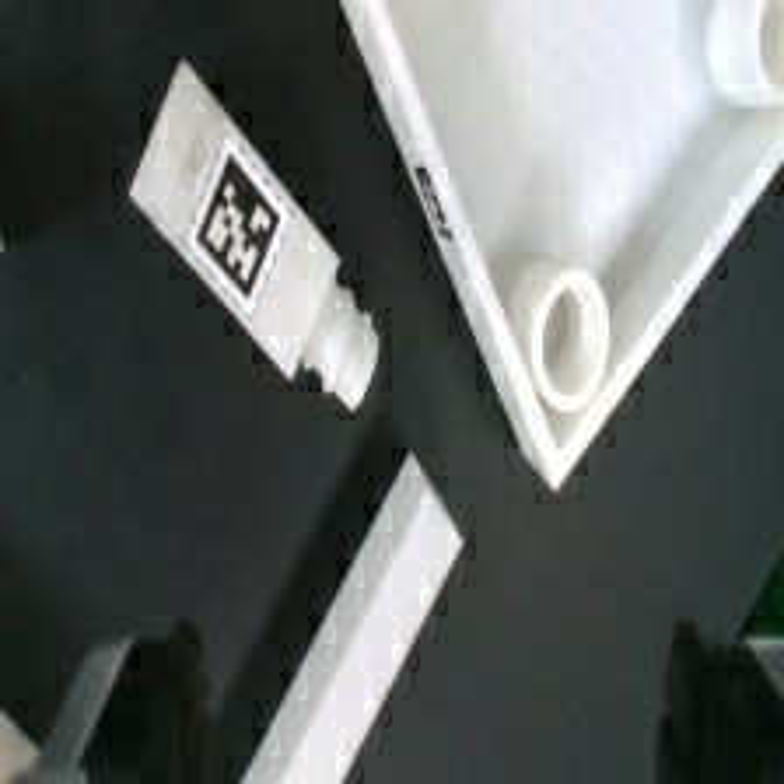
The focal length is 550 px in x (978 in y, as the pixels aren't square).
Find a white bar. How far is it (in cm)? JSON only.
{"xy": [411, 544], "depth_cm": 21.6}
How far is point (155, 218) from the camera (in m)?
0.181
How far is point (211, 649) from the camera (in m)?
0.235
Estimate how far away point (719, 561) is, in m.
0.289
